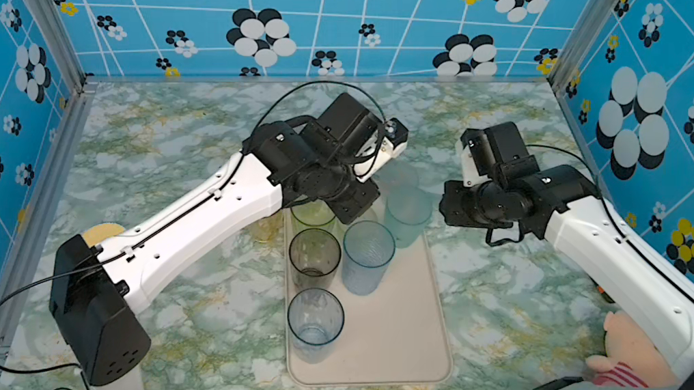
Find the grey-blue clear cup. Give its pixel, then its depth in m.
(314, 324), 0.842 m
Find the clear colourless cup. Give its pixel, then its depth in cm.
(397, 174), 97.7 cm
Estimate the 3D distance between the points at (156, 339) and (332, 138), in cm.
52.3
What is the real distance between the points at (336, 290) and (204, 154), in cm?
40.5
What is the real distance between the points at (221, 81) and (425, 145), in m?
0.504
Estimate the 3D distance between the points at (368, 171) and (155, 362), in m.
0.497
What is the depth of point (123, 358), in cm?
47.1
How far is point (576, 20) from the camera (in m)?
1.135
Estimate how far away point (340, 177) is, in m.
0.622
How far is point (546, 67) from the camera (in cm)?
123.3
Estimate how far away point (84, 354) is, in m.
0.458
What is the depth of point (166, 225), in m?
0.472
